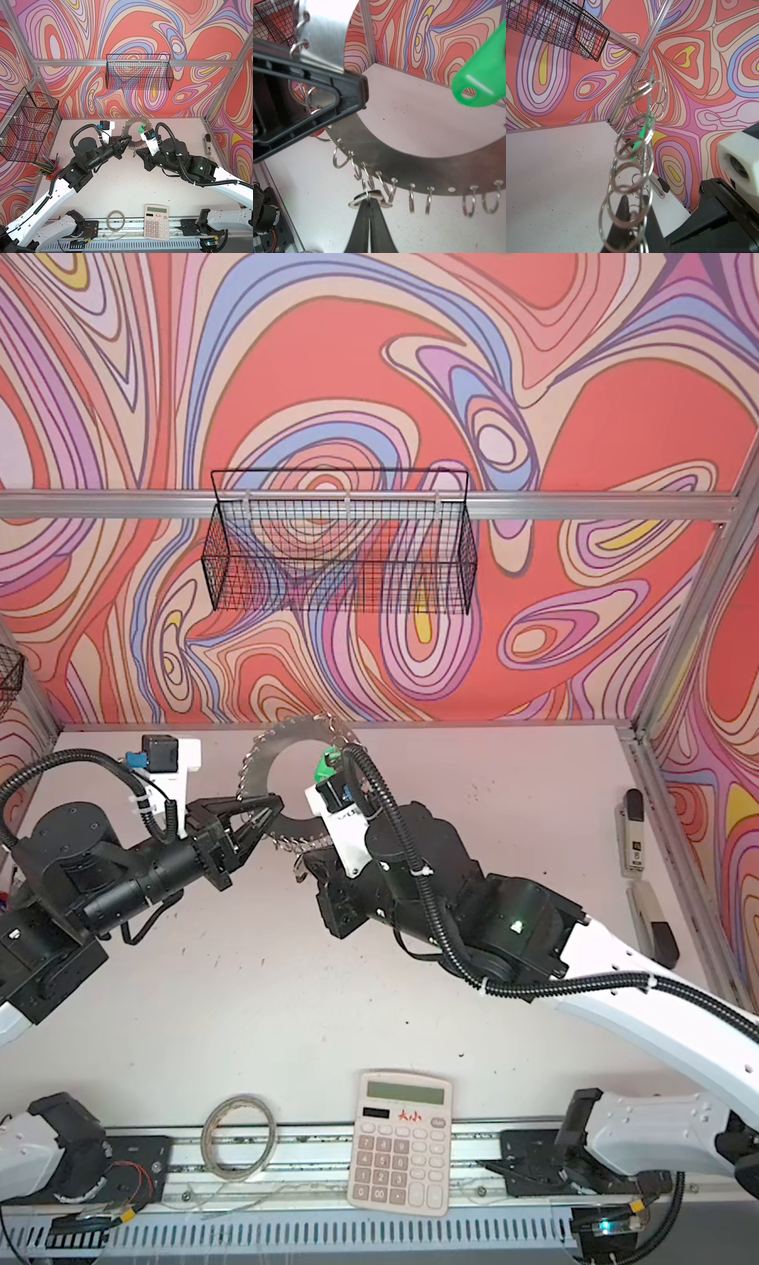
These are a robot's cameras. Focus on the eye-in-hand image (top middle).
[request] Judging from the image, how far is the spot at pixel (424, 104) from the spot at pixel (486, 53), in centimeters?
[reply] I get 53.8 centimeters.
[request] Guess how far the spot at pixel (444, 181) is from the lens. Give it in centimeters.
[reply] It's 8.8 centimeters away.
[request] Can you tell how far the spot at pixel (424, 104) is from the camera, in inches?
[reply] Roughly 23.0 inches.
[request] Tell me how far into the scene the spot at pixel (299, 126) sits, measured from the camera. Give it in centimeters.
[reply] It's 8.0 centimeters away.
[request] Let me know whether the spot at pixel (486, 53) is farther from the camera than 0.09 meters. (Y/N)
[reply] N.
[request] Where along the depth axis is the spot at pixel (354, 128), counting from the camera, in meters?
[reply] I'd say 0.087 meters.
